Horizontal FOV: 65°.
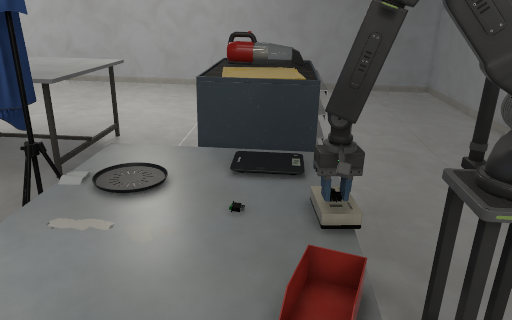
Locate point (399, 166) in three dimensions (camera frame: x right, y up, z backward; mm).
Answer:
(1220, -55, -3394)

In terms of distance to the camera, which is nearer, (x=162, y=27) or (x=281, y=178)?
(x=281, y=178)

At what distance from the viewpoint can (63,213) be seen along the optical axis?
92.3cm

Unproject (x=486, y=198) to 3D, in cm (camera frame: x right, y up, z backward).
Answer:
(38.8, -6.5, -67.2)

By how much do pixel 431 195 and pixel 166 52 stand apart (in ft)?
17.43

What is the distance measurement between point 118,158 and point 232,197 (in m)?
0.47

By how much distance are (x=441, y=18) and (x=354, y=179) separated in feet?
14.96

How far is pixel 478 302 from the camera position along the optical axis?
70.5 centimetres

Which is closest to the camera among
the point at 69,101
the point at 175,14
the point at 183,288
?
the point at 183,288

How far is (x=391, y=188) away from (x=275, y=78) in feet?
5.89

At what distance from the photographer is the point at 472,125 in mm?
4751

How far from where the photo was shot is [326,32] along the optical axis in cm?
654.8

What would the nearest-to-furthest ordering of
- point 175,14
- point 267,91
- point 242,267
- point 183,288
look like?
point 183,288 < point 242,267 < point 267,91 < point 175,14

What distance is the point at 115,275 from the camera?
71.1 cm

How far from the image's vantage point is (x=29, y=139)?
5.506ft

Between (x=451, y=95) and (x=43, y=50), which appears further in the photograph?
(x=43, y=50)

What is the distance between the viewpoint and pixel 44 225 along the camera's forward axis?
0.87 meters

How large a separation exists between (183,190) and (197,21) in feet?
20.09

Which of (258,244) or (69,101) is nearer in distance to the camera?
(258,244)

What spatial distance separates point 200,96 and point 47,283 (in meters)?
0.95

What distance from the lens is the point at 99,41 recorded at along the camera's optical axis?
6.88 m

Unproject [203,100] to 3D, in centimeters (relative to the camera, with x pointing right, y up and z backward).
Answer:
(-19.8, 22.5, -151.0)

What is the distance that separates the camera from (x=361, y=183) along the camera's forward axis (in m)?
3.03
